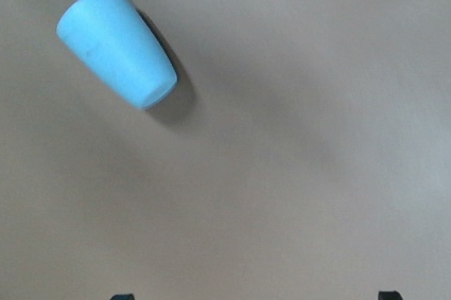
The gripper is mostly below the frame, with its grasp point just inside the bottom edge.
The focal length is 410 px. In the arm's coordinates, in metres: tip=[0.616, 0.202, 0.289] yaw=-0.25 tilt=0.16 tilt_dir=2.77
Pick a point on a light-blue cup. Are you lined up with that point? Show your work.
Light-blue cup: at (102, 28)
Where the gripper would land: (313, 179)
Offset right in the picture ≈ -0.193 m
Offset up in the picture ≈ 0.153 m
Picture right, in the arm's axes = (cos(yaw), sin(yaw)) = (cos(-0.25), sin(-0.25)) = (0.969, -0.247)
Picture up, in the arm's axes = (-sin(yaw), cos(yaw)) = (0.247, 0.969)
Move = offset right × picture right + offset up × picture up = -0.193 × (0.969, -0.247) + 0.153 × (0.247, 0.969) = (-0.149, 0.196) m
Target = tip + move = (0.616, 0.202) + (-0.149, 0.196) = (0.467, 0.398) m
Distance to move = √((-0.149)² + 0.196²) = 0.246 m
Lined up (within 0.02 m)? 0.246 ≥ 0.02, so no
